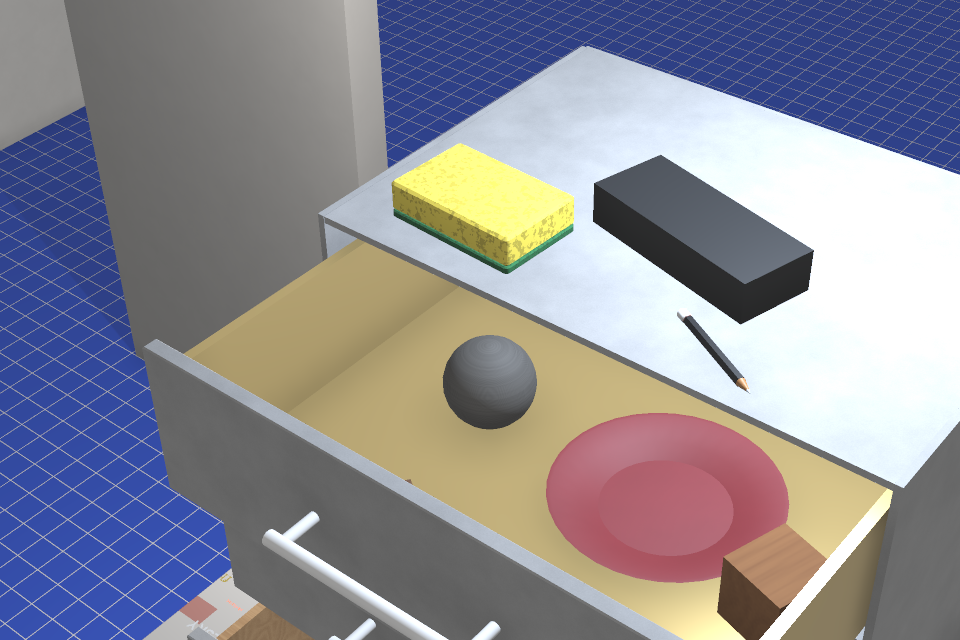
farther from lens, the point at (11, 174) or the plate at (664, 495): The point at (11, 174)
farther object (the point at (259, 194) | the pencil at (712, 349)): The point at (259, 194)
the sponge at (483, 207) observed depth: 1.017 m
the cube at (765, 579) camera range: 0.895 m
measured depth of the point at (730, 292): 0.954 m
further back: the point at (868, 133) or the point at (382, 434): The point at (868, 133)
